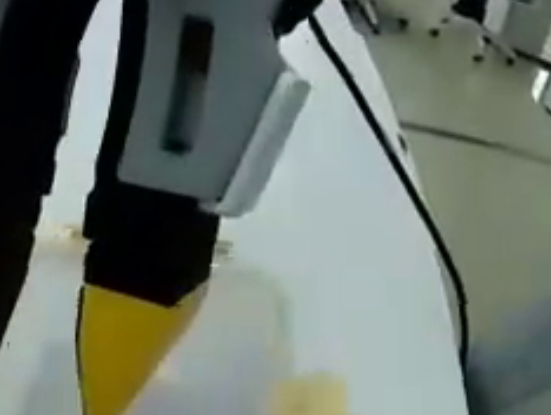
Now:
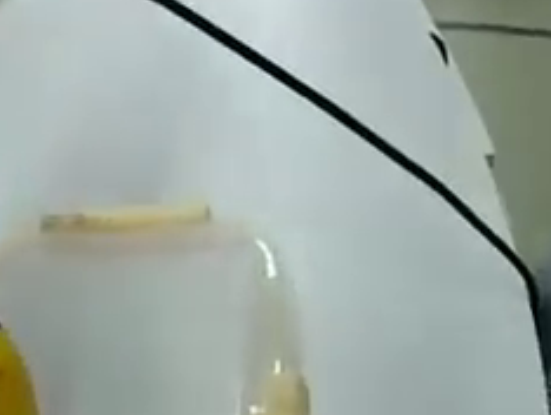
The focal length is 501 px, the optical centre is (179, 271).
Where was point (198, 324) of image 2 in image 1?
[204, 350]
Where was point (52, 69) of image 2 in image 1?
hidden
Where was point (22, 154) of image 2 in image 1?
hidden
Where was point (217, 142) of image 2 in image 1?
hidden
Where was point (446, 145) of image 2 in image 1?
[414, 231]
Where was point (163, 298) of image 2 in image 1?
hidden
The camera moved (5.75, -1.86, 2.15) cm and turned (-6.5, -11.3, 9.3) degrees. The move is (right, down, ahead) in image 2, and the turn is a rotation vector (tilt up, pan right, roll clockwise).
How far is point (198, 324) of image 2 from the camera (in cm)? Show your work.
Same point in image 1: (204, 350)
Lens distortion: small
With the camera's turn undone = (204, 350) rotated by (6.5, 11.3, -9.3) degrees = (312, 281)
Shift in x = 312 - 198 = 114 px
Pixels from centre = 312 - 179 = 133 px
Depth = (focal length · move right - pixels from centre · move ahead) / shift = (501 · 5.75 - 133 · 2.15) / 114 = (2880.75 - 285.95) / 114 = 2594.8 / 114 = 22.8 cm
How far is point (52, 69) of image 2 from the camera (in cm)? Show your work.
Same point in image 1: hidden, so can't triangulate
Depth by eye ≈ 38.2 cm
